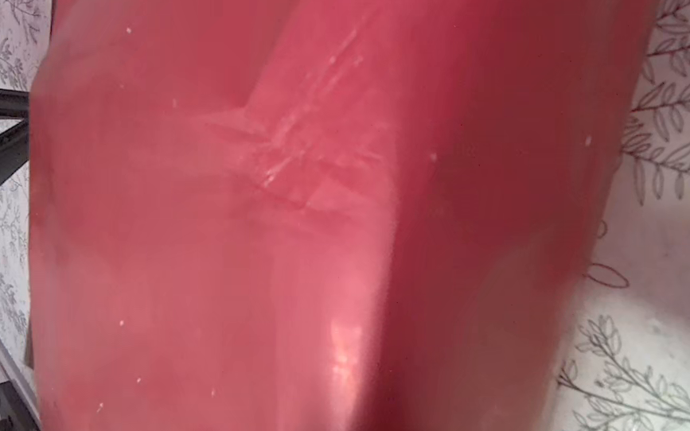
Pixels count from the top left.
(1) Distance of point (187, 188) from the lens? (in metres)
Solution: 0.110 m
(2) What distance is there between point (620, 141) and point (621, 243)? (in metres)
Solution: 0.023 m
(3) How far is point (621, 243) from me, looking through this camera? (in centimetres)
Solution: 12.4 cm
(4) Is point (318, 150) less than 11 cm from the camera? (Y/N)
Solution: Y
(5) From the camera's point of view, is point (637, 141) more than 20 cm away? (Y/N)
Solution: N
